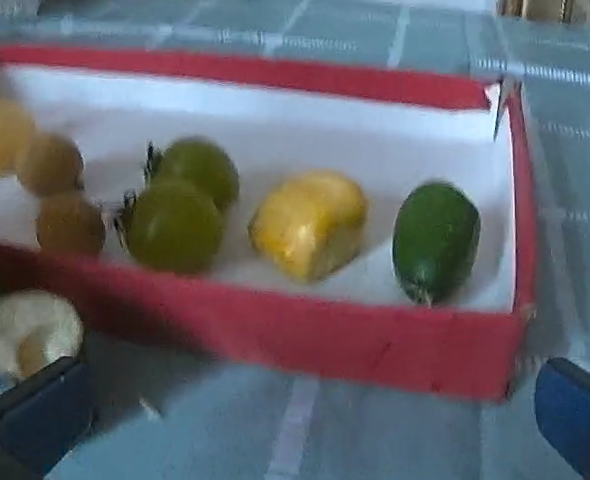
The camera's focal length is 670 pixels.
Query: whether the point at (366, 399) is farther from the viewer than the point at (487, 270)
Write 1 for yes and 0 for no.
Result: 0
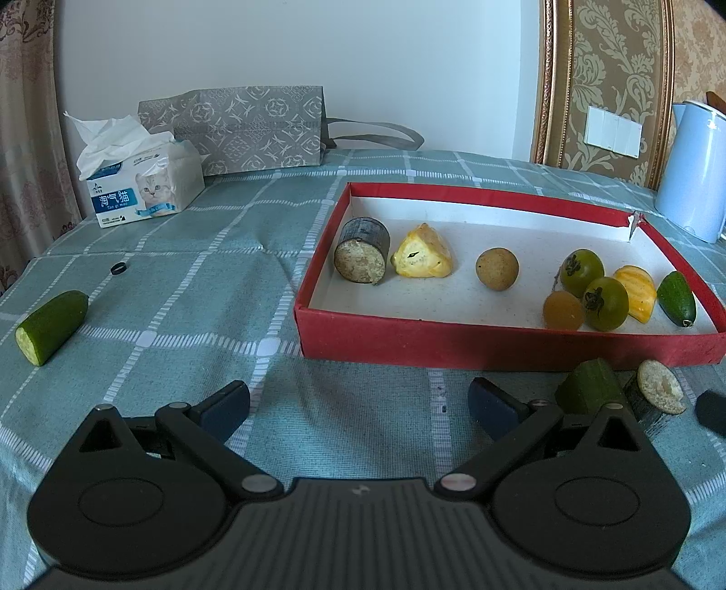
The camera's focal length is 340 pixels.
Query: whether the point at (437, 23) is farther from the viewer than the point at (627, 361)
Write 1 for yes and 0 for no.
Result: 1
